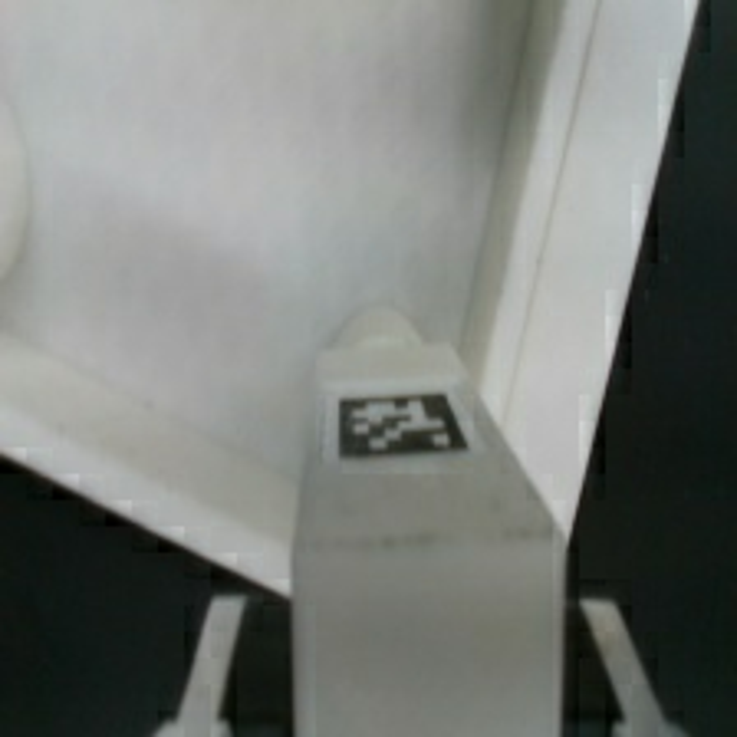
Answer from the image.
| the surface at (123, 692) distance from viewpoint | 158 mm |
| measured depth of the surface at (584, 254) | 118 mm |
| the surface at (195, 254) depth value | 142 mm |
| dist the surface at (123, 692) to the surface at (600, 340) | 146 mm |
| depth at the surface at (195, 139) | 139 mm |
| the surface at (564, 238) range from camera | 118 mm |
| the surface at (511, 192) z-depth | 126 mm |
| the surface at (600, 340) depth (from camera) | 121 mm |
